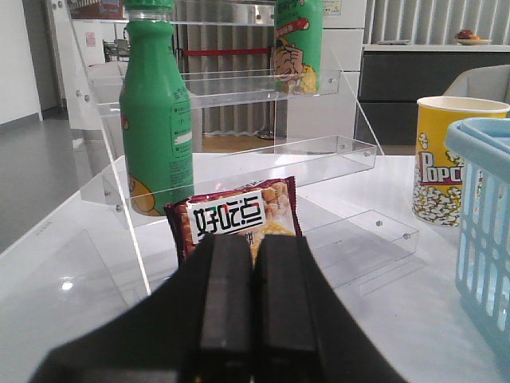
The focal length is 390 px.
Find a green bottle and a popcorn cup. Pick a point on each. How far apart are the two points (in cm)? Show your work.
Green bottle: pixel (154, 97), depth ≈ 35.1 cm
Popcorn cup: pixel (438, 167), depth ≈ 55.9 cm
Offset across the image ≈ 35.5 cm
Depth offset = 55.9 - 35.1 = 20.8 cm
Total distance = √(offset across the image² + depth offset²) = √(35.5² + 20.8²) = 41.1 cm
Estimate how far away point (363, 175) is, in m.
0.80
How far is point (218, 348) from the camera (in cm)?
7.0
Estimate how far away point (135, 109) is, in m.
0.35
